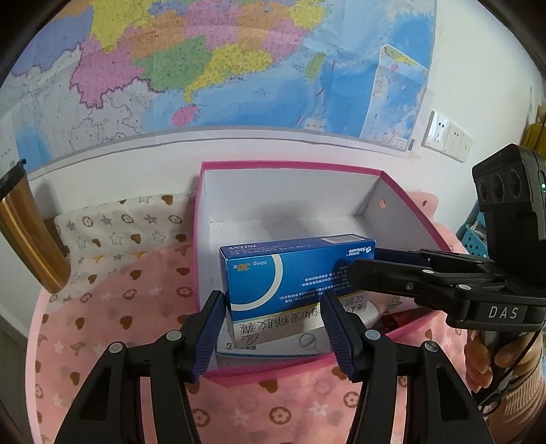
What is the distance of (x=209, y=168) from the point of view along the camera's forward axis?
0.826 feet

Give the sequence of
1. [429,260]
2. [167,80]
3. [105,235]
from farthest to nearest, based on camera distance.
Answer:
[105,235], [167,80], [429,260]

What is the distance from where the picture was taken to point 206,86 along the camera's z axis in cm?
20.3

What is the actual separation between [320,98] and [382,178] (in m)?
0.168

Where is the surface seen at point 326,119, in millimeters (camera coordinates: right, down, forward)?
(78, -181, 273)

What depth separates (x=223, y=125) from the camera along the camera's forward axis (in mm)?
250

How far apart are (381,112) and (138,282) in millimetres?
456

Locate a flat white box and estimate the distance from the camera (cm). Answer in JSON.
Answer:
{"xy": [284, 346], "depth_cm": 19.2}

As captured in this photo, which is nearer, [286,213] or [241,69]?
[241,69]

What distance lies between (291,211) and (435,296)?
27.8 cm

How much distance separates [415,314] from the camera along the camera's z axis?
21.3 cm

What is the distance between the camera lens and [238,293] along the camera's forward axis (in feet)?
0.351

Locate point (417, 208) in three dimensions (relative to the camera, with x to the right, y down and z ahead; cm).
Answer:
(21.0, -4.6, 25.4)

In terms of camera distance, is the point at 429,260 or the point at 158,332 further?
the point at 158,332

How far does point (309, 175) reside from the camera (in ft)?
0.970

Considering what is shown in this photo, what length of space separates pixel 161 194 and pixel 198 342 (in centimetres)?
27.5

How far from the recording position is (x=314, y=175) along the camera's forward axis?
297 mm

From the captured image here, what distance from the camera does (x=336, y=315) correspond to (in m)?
0.092

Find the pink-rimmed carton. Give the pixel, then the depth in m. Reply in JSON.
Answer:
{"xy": [286, 166], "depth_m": 0.276}
